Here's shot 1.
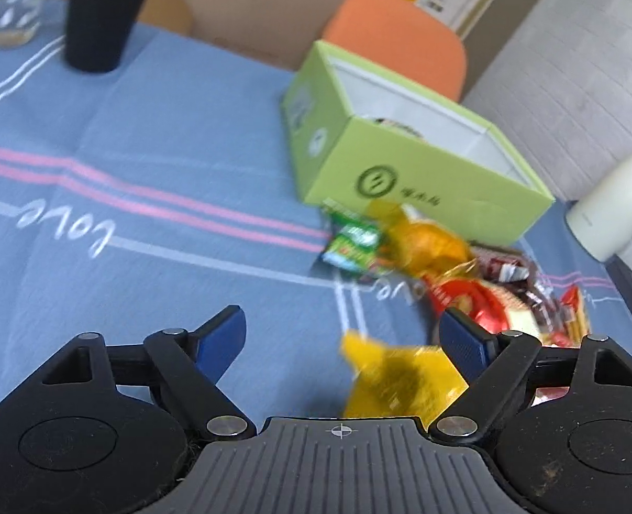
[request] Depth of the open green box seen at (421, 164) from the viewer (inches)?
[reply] 12.3 inches
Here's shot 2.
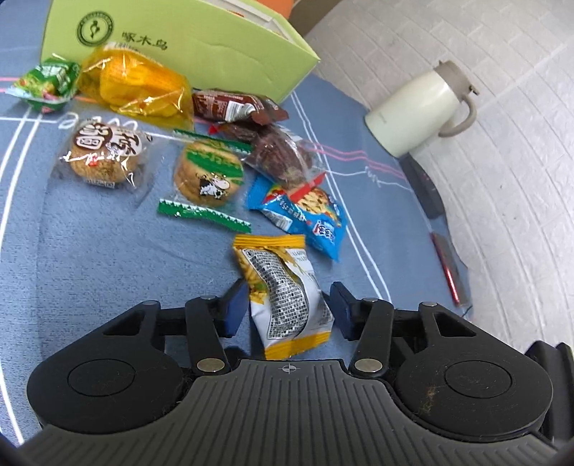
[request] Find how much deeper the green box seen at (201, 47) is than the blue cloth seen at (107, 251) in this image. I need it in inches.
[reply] 3.0 inches
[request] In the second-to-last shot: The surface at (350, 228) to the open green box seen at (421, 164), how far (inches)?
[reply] 3.5 inches
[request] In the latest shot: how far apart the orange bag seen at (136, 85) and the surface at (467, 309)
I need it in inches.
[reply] 25.0 inches
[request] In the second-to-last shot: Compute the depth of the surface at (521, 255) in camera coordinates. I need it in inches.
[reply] 13.9 inches
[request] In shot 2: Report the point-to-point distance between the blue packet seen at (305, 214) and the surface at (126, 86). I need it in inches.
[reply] 6.9 inches
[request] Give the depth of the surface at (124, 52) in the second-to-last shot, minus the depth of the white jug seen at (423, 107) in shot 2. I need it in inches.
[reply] -5.3 inches
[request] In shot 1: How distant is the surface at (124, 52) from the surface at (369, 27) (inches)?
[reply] 20.9 inches
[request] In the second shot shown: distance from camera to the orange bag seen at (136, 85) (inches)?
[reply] 6.1 inches
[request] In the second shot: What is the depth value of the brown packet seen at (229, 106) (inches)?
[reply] 7.9 inches
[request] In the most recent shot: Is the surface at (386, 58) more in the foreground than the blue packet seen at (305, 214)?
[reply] Nope
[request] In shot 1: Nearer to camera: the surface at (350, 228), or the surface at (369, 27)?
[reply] The surface at (350, 228)
